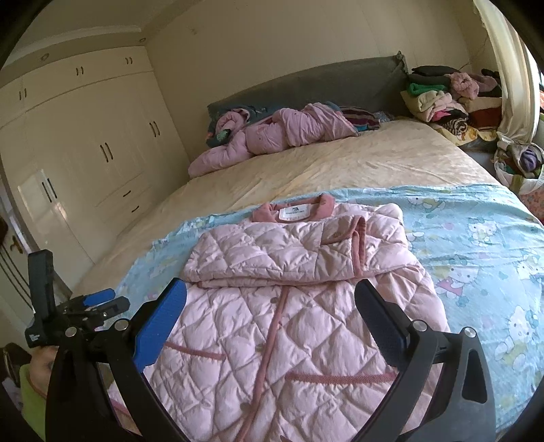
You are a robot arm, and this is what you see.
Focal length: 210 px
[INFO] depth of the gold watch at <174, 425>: no gold watch in this image
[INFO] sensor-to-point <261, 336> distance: 1 foot
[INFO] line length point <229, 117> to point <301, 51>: 3 feet
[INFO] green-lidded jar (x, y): no green-lidded jar visible
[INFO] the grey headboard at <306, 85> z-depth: 5 feet
